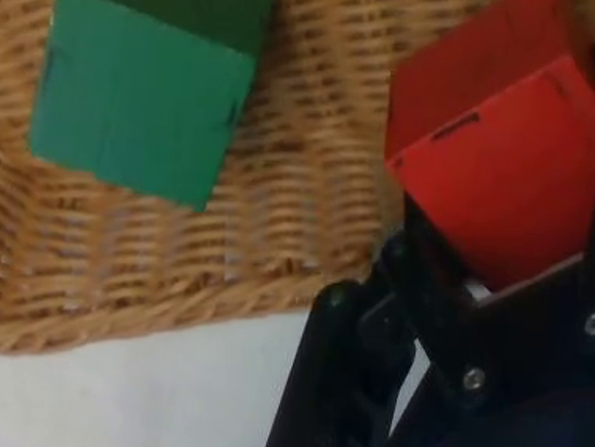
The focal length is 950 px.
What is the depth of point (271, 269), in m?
0.287
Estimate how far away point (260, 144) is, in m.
0.308
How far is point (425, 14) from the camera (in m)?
0.281
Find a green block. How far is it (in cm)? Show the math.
Position in the image: (159, 22)
Edges: (51, 27), (245, 98)
Size in pixels = √((245 - 51)² + (98 - 27)²) = 207 px
True size ≈ 4.8 cm
Depth = focal length · true size / size in pixels = 950 · 4.8 / 207 = 22.0 cm
